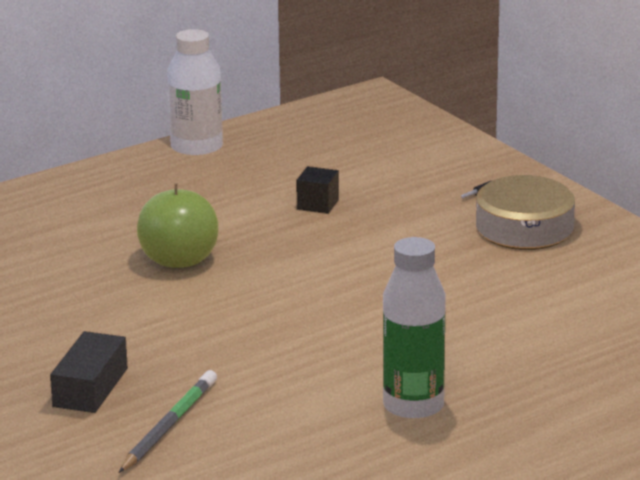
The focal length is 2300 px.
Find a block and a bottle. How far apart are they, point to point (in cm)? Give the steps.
Block: at (89, 372), depth ≈ 173.3 cm
Bottle: at (414, 332), depth ≈ 169.0 cm
Difference in the image plane ≈ 24.6 cm
Depth difference = 173.3 - 169.0 = 4.3 cm
Total distance = sqrt(difference in the image plane^2 + depth difference^2) = sqrt(24.6^2 + 4.3^2) = 25.0 cm
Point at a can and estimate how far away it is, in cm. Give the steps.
Pixel: (525, 212)
Edges: (476, 212), (574, 212)
Size in the image = 574 - 476 = 98 px
Real size ≈ 8.4 cm
Depth = focal length * real size / size in the image = 2300 * 8.4 / 98 = 197.1 cm
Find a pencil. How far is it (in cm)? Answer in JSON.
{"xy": [169, 420], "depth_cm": 170.8}
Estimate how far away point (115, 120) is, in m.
2.409
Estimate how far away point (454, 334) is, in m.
1.837
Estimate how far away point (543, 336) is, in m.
1.832
